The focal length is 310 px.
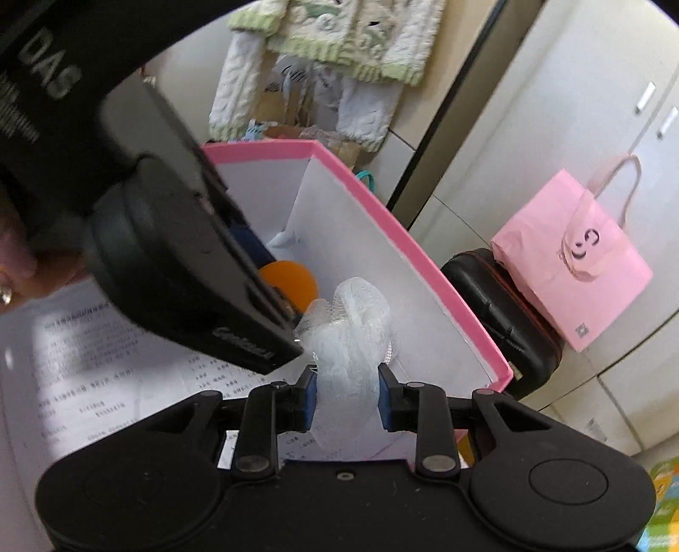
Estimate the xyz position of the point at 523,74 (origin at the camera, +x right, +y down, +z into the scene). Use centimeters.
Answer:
(41.6, -52.6, 50.9)

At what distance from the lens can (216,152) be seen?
0.174 metres

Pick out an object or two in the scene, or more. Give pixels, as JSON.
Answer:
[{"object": "sponge", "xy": [293, 276]}, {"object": "white mesh bath pouf", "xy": [352, 331]}]

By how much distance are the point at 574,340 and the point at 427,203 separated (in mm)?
547

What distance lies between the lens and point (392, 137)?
969 millimetres

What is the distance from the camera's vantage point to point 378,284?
0.645ft

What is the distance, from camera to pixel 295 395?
10.0cm

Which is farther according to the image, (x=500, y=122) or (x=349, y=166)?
(x=349, y=166)

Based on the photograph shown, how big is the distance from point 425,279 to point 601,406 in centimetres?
85.2

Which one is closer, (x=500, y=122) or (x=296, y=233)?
(x=296, y=233)

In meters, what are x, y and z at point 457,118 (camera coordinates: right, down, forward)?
(0.352, -0.570, 0.835)

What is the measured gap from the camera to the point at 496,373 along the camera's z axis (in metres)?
0.143

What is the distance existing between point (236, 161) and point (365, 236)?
0.100 metres

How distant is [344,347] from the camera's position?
0.441 ft

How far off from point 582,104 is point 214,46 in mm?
1274

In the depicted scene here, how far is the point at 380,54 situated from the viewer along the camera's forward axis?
0.677 m

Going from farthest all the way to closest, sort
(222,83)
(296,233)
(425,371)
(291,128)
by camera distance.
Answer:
(291,128), (222,83), (296,233), (425,371)

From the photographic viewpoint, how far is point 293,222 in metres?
0.255
